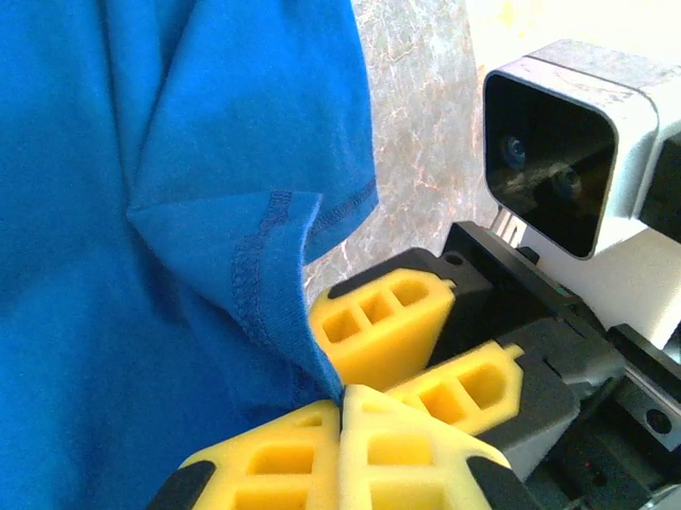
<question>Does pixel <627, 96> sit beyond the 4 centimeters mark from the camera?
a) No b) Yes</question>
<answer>b</answer>
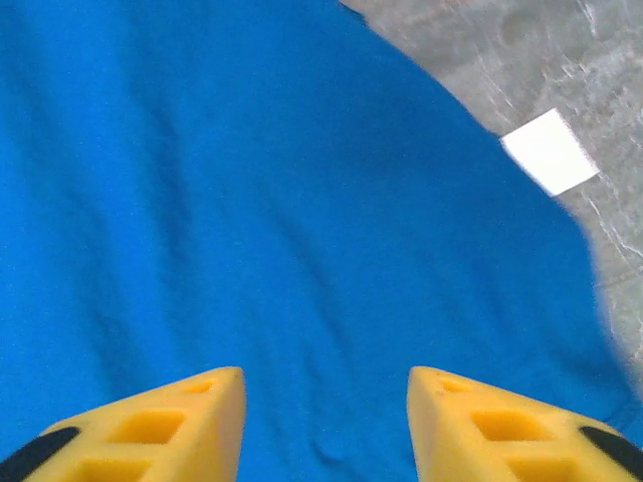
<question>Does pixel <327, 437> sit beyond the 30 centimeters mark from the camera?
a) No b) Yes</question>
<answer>a</answer>
